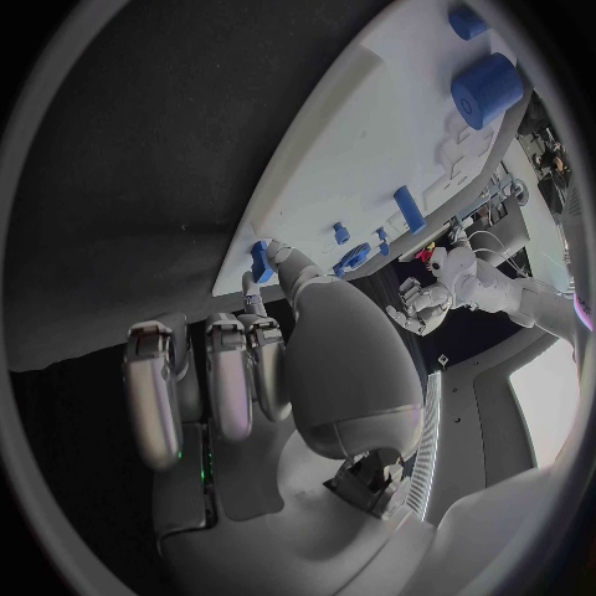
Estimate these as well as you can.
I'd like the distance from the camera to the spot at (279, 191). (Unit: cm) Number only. 8.6
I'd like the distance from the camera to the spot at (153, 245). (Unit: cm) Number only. 9.1
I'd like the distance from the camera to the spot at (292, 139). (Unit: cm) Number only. 7.1
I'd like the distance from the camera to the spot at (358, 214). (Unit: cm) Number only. 14.6
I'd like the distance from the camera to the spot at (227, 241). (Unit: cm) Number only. 13.4
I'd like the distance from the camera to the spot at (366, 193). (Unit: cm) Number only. 11.9
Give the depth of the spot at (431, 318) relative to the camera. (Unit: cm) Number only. 31.0
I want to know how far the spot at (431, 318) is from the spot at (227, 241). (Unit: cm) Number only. 42.4
